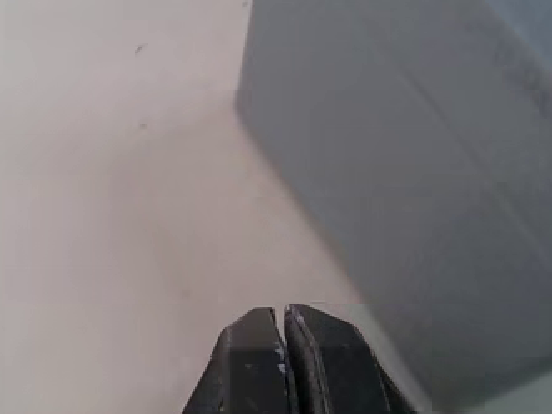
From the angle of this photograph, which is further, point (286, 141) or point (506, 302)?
point (286, 141)

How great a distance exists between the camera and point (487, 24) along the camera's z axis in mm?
69

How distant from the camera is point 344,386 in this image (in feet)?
0.230

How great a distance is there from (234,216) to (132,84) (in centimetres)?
3.4

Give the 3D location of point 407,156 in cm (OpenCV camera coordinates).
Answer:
(1.6, -0.6, 8.5)

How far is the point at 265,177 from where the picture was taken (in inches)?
4.75

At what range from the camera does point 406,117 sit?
0.082 m

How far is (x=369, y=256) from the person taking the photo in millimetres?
106

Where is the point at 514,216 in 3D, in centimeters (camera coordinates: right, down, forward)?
(2.6, 0.1, 7.4)

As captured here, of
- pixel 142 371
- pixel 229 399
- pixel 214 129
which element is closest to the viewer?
pixel 229 399

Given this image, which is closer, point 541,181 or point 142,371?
point 541,181

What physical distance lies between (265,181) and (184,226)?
0.018m

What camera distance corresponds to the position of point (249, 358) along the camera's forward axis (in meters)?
0.074

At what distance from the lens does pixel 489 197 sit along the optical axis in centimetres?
7.6

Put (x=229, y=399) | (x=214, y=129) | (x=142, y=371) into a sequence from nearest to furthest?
(x=229, y=399) < (x=142, y=371) < (x=214, y=129)

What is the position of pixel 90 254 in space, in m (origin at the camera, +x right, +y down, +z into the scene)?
(-0.031, 0.008, 0.106)

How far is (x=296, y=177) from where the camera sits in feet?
0.382

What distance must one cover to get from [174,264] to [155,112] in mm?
32

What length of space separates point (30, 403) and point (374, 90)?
0.065m

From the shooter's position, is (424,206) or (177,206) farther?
(177,206)

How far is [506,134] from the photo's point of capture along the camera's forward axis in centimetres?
7.2
